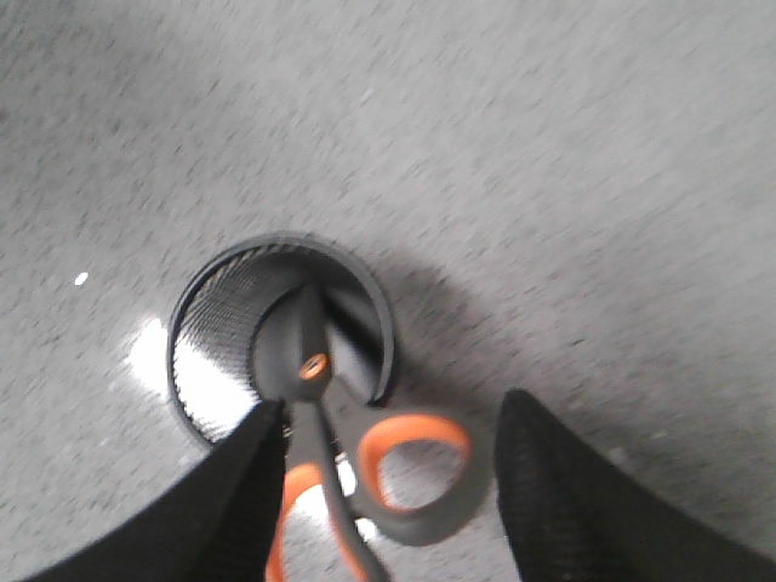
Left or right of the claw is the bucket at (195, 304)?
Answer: Left.
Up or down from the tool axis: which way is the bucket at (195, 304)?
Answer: Down.
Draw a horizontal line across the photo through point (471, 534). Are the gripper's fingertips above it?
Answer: Yes.
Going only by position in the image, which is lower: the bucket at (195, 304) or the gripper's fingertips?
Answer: The gripper's fingertips.
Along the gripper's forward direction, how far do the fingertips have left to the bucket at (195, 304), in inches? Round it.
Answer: 5 inches.
